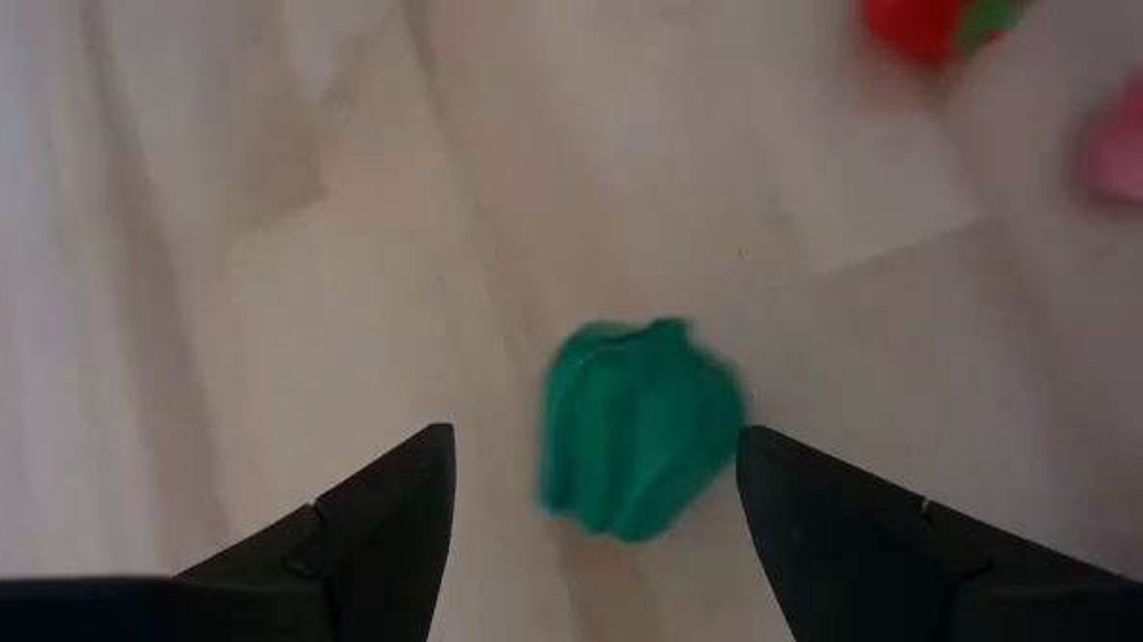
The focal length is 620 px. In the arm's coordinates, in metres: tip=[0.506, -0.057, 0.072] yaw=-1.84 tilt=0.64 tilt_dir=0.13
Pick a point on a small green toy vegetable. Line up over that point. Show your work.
Small green toy vegetable: pixel (637, 425)
Where the gripper would land: (627, 465)
Offset right in the picture ≈ 0.003 m
Offset up in the picture ≈ 0.009 m
Picture right, in the arm's axes = (cos(yaw), sin(yaw)) = (cos(-1.84), sin(-1.84)) = (-0.266, -0.964)
Picture up, in the arm's axes = (-sin(yaw), cos(yaw)) = (0.964, -0.266)
Move = offset right · picture right + offset up · picture up = 0.003 · (-0.266, -0.964) + 0.009 · (0.964, -0.266) = (0.008, -0.005) m
New position = tip + move = (0.506, -0.057) + (0.008, -0.005) = (0.514, -0.062) m
Length of the move = √(0.008² + (-0.005)²) = 0.009 m
Lined up already (within 0.02 m)? 0.009 < 0.02, so yes
